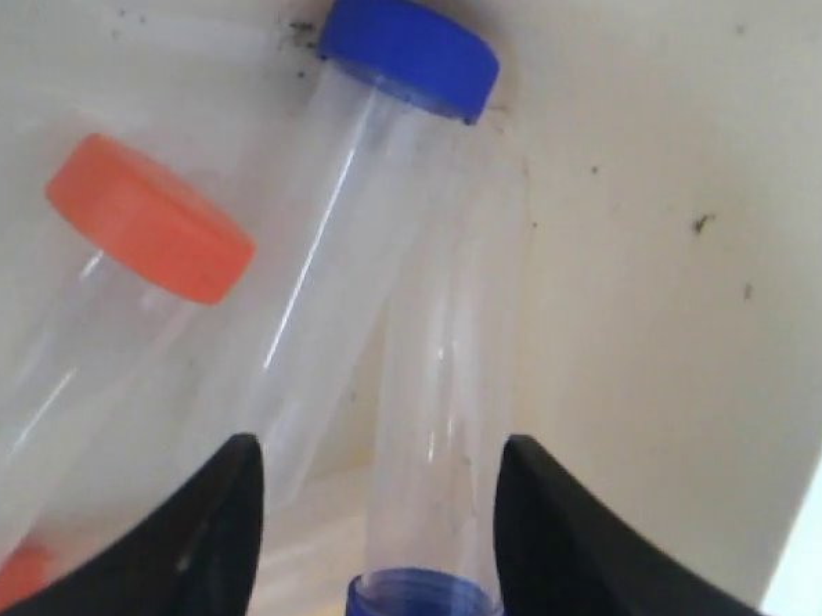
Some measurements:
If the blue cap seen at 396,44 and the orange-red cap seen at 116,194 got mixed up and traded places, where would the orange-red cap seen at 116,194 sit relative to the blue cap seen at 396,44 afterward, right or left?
right
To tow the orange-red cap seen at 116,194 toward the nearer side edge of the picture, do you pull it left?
yes
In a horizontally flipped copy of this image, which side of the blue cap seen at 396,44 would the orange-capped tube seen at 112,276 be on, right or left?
right
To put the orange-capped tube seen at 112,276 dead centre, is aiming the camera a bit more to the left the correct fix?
yes
